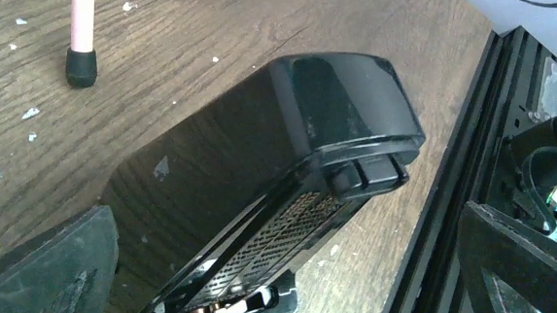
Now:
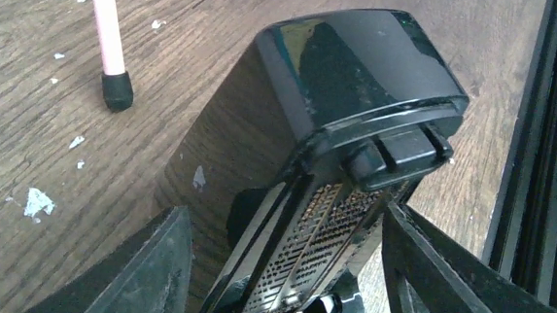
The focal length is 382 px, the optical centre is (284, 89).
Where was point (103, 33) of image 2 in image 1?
[77, 8]
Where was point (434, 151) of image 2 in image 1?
[396, 176]
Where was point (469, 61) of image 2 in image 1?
[413, 90]
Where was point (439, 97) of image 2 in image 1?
[405, 135]
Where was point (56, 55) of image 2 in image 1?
[18, 21]
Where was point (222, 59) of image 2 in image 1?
[188, 52]
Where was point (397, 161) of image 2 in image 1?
[369, 181]
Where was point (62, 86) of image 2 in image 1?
[21, 53]
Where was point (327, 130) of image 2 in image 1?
[321, 151]
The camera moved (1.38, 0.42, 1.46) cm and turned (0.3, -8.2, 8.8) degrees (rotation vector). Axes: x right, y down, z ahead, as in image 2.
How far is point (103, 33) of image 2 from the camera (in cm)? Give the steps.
Match in image 1: (77, 8)
Lens distortion: small
Corrected for the turn = (77, 8) rotated by (-0.3, 8.2, -8.8) degrees = (134, 42)
Shift in x = 134 - 103 = 31 px
Pixels from centre = 134 - 284 = -150 px
Depth = (focal length * move right - pixels from centre * move ahead) / shift = (382 * 1.38 - (-150) * 1.46) / 31 = (527.16 - (-219)) / 31 = 746.16 / 31 = 24.1 cm
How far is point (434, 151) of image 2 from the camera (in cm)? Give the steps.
Match in image 1: (396, 176)
Lens distortion: small
Corrected for the turn = (396, 176) rotated by (-0.3, 8.2, -8.8) degrees = (472, 160)
Shift in x = 472 - 434 = 38 px
Pixels from centre = 472 - 284 = 188 px
Depth = (focal length * move right - pixels from centre * move ahead) / shift = (382 * 1.38 - 188 * 1.46) / 38 = (527.16 - 274.48) / 38 = 252.68 / 38 = 6.6 cm
